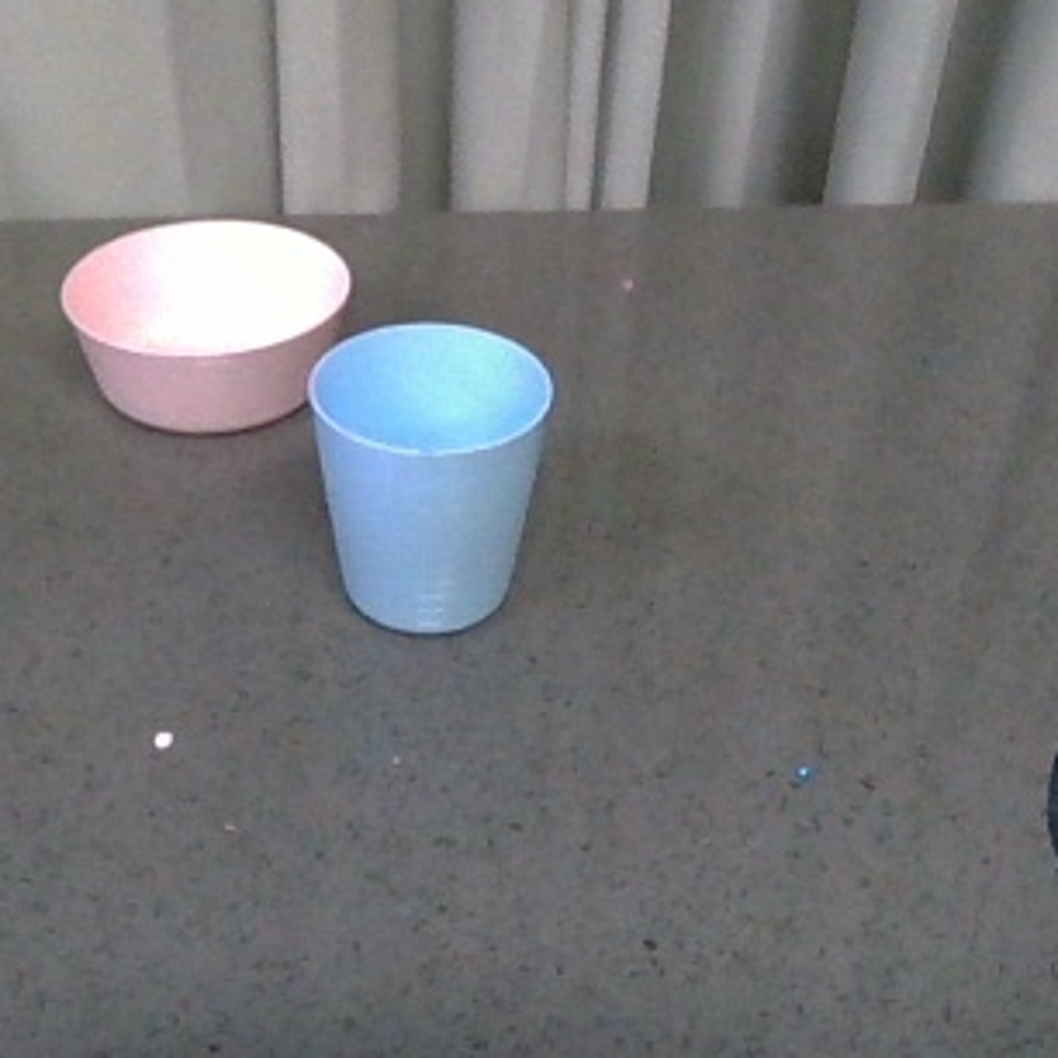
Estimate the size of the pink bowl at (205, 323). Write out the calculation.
True span ≈ 11.2 cm
Edges: (74, 326), (337, 326)
Span in the image = 337 - 74 = 263 px
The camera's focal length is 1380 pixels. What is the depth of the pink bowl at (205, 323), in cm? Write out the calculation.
Distance from the camera = focal length · true span / span in the image = 1380 · 11.2 / 263 = 58.8 cm
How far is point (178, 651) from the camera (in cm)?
44.8
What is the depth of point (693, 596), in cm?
46.9
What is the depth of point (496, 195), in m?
0.731
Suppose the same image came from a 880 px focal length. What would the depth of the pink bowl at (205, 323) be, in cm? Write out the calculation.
Distance from the camera = focal length · true span / span in the image = 880 · 11.2 / 263 = 37.5 cm
